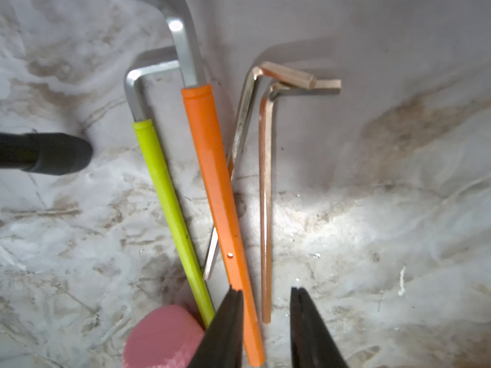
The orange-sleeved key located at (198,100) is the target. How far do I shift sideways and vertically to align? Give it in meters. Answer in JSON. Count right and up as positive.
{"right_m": -0.026, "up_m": 0.066}
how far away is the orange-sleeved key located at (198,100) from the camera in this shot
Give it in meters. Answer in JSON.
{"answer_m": 0.090}
